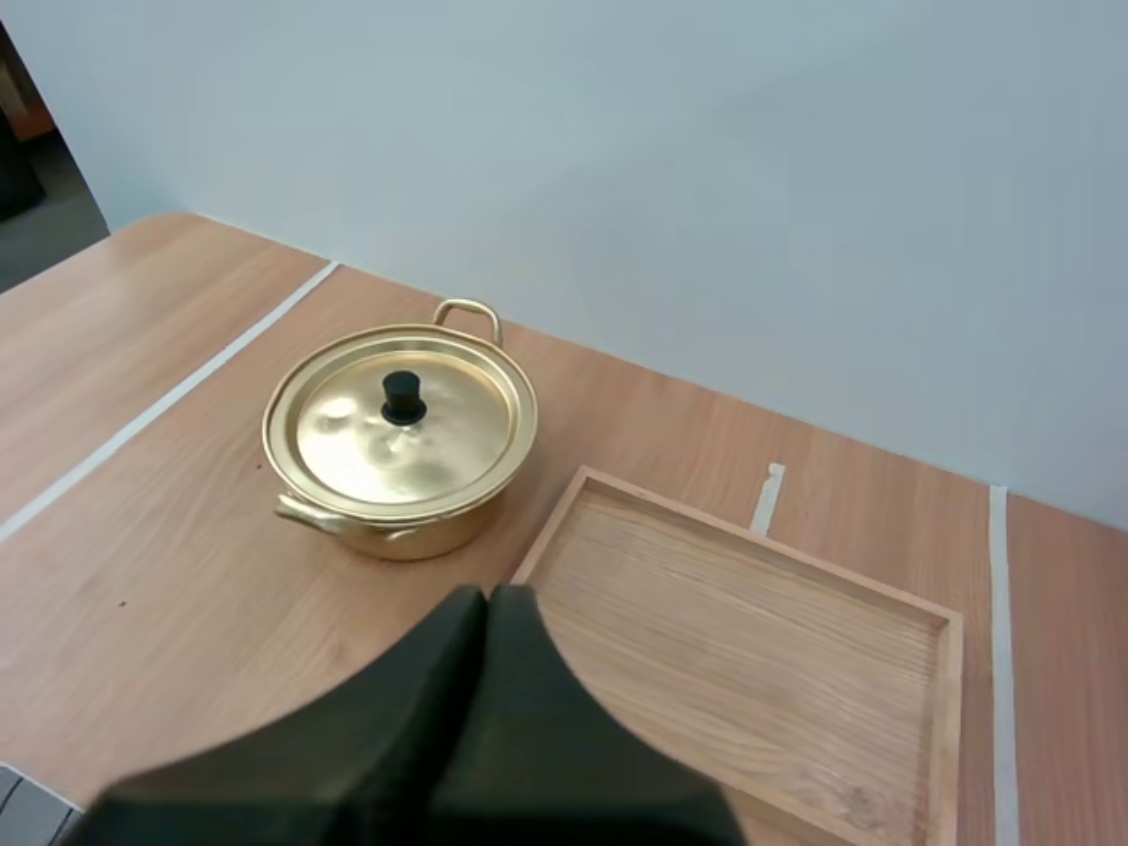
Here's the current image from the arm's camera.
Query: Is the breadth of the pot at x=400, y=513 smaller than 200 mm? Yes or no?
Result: yes
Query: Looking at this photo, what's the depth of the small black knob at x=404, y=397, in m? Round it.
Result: 0.41 m
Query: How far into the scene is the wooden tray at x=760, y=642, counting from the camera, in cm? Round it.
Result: 41 cm
